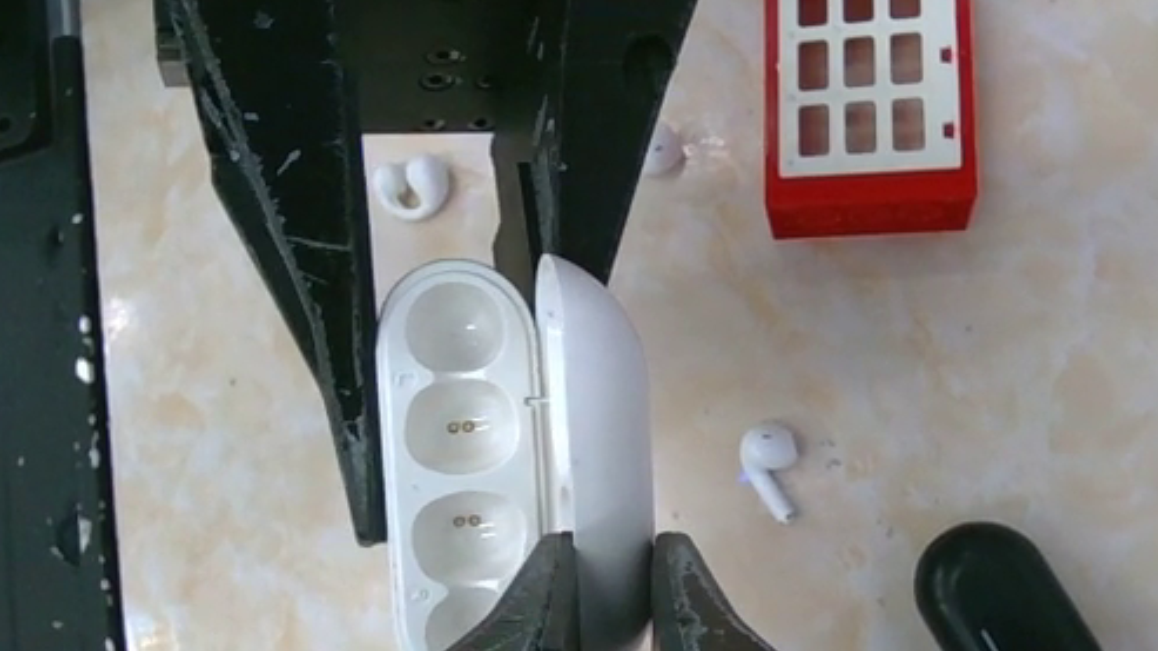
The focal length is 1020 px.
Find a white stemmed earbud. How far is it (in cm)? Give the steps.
Position in the image: (766, 440)
Opposite edges: (769, 421), (769, 508)
Apparent span = 508 - 421 = 87 px
Real span ~ 2.8 cm
Depth = focal length * real span / apparent span = 1020 * 2.8 / 87 = 32.8 cm
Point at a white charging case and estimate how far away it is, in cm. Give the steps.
Position in the image: (517, 417)
Opposite edges: (387, 488), (652, 476)
Apparent span = sqrt((652 - 387)**2 + (488 - 476)**2) = 265 px
Real span ~ 3.9 cm
Depth = focal length * real span / apparent span = 1020 * 3.9 / 265 = 15.0 cm
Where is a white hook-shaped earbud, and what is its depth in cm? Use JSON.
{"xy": [414, 186], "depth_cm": 37.1}
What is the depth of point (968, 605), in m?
0.29
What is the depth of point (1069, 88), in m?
0.33
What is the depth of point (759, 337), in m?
0.34
